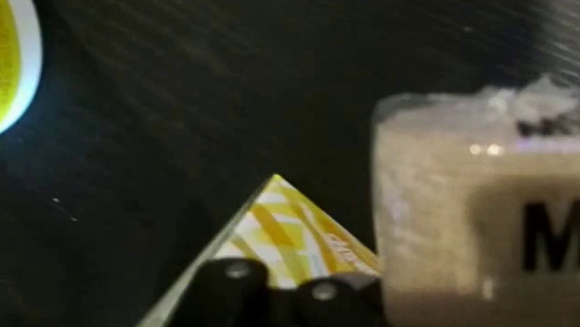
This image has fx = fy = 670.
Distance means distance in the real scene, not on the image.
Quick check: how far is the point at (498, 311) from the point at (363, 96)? ~17.8 cm
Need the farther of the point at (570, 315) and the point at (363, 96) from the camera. The point at (363, 96)
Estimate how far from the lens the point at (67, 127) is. ~31.7 cm
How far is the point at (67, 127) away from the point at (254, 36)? ~10.0 cm
